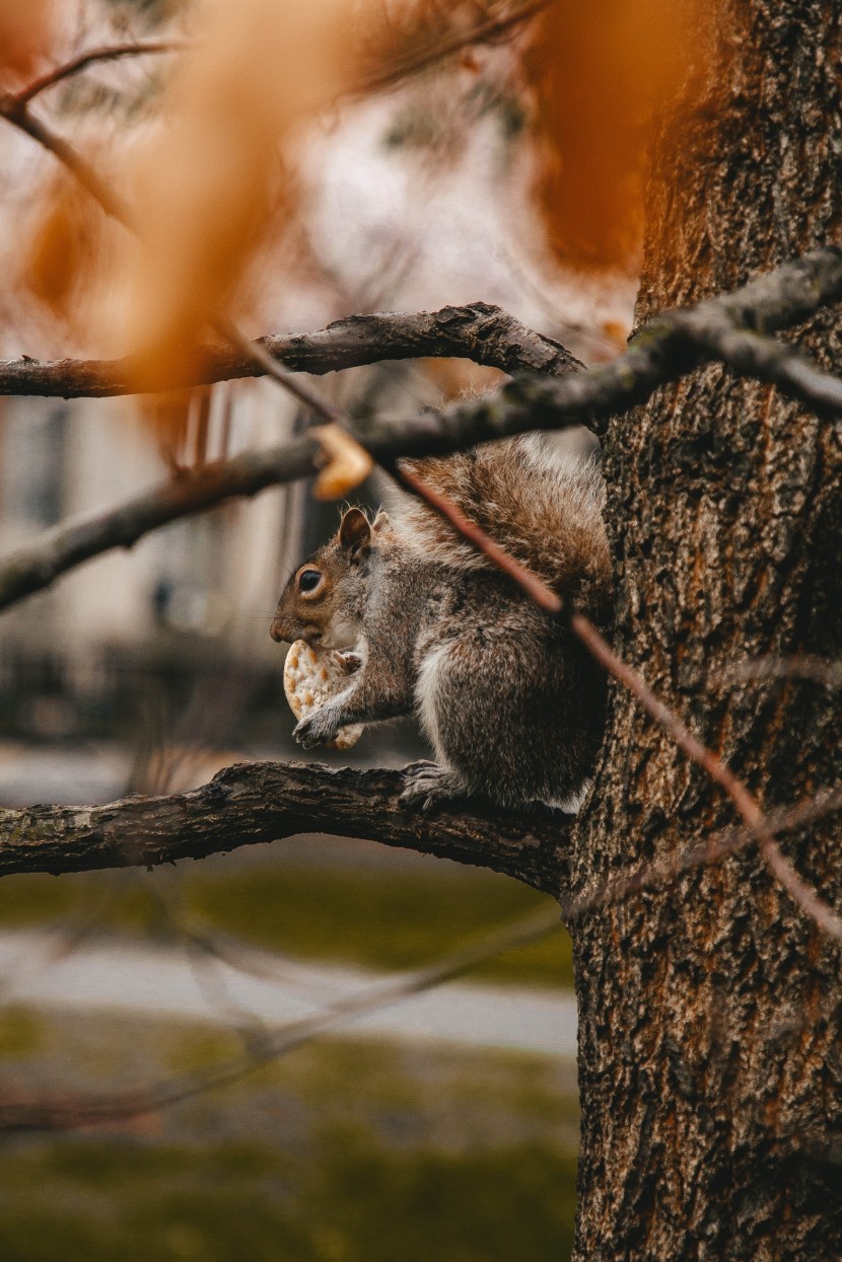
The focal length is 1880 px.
> length the piece of food in paws please
It measures roughly 6.2 cm.
